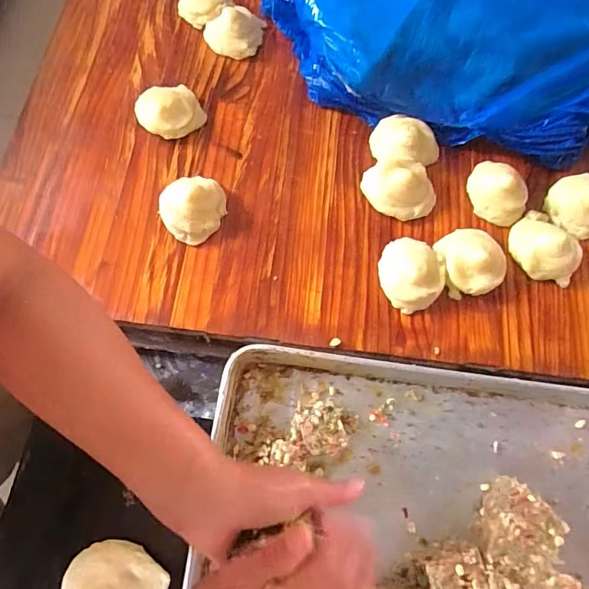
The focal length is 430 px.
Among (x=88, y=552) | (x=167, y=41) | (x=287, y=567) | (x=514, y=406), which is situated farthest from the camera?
(x=167, y=41)

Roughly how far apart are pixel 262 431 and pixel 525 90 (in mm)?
531

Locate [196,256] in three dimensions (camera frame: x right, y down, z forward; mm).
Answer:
(-117, -45, 518)

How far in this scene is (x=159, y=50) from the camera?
2.035 ft

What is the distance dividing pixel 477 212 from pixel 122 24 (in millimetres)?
570

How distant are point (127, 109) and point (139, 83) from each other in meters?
0.05

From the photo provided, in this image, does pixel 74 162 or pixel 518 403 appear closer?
pixel 518 403

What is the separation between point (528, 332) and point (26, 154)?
0.66 metres

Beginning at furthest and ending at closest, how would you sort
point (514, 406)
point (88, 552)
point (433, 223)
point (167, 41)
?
1. point (167, 41)
2. point (433, 223)
3. point (514, 406)
4. point (88, 552)

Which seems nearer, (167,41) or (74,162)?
(74,162)

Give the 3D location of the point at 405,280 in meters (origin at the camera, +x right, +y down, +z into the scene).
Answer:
(0.125, -0.016, 0.486)

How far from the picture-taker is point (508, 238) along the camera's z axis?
0.55 metres

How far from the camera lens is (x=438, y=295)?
0.50 meters

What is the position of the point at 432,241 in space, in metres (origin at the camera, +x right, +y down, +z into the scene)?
(0.175, -0.066, 0.546)

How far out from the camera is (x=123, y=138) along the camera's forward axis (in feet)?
1.87

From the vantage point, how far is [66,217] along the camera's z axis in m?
0.53

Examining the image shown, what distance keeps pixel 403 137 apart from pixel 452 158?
83 mm

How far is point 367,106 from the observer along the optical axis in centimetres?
57.7

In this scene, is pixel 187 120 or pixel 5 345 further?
pixel 187 120

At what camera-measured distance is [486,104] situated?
55.8 centimetres

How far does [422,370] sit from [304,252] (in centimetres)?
19.1

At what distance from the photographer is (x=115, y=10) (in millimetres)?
642

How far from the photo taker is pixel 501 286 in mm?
518
